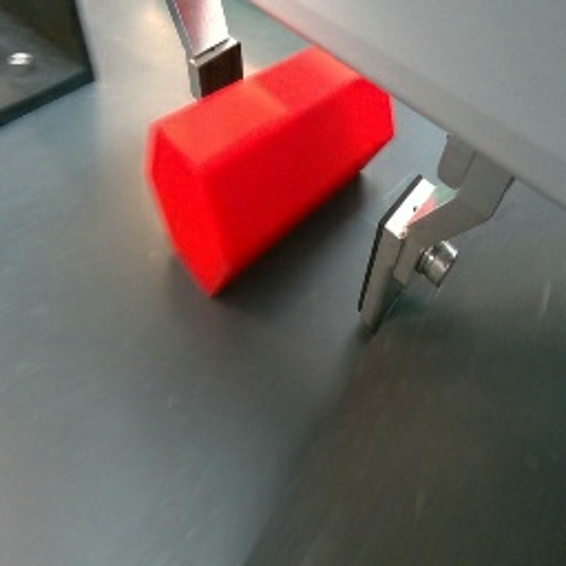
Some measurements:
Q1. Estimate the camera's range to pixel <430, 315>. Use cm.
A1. 10.7

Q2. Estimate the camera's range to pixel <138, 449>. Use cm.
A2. 10.4

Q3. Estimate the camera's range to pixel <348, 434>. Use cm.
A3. 9.2

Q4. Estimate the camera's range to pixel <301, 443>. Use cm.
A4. 10.8

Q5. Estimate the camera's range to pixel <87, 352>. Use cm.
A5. 11.9

